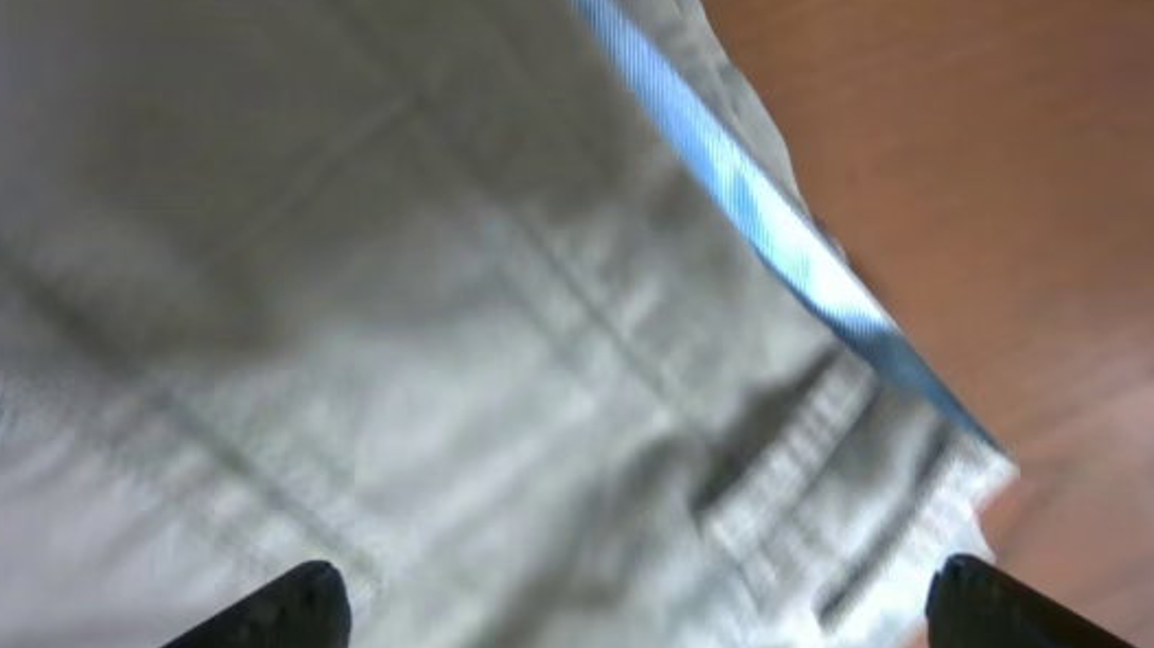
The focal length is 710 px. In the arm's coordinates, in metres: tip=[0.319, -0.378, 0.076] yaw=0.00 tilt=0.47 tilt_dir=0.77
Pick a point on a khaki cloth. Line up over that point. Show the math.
Khaki cloth: at (373, 279)
Spot straight below the gripper: (518, 438)
Error right in the picture ~ -0.032 m
Error up in the picture ~ 0.039 m
Picture right, in the arm's axes = (cos(yaw), sin(yaw)) = (cos(0.00), sin(0.00)) = (1.000, 0.000)
Picture up, in the arm's axes = (-sin(yaw), cos(yaw)) = (0.000, 1.000)
Move = error right * picture right + error up * picture up = -0.032 * (1.000, 0.000) + 0.039 * (0.000, 1.000) = (-0.032, 0.039) m
Goal = tip + move = (0.319, -0.378) + (-0.032, 0.039) = (0.287, -0.339) m
Distance to move = sqrt((-0.032)**2 + 0.039**2) = 0.050 m
Already lined up (within 0.02 m)? 0.050 >= 0.02, so no
